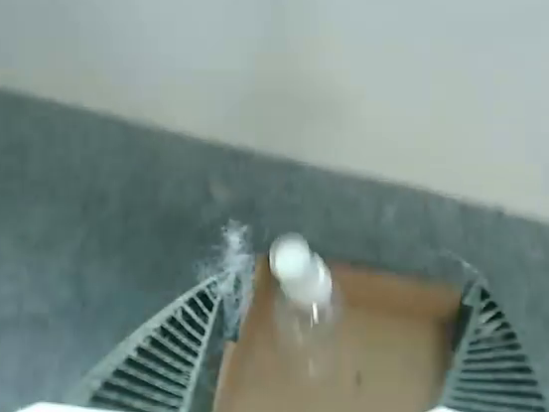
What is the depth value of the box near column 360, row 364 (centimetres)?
30.4 cm.

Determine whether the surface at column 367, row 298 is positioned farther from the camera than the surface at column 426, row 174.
No.

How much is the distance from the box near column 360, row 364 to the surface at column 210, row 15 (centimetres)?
26.9 cm.

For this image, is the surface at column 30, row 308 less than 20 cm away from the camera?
No.

